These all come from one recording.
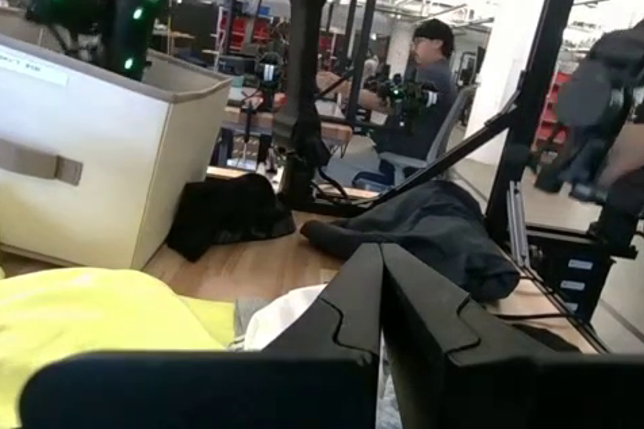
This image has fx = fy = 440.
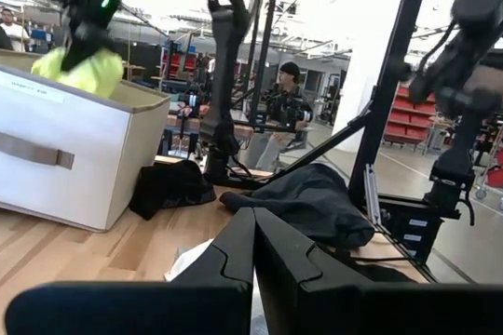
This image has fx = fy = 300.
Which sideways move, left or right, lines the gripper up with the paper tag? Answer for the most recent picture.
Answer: left
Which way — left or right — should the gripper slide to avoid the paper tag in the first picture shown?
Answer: right
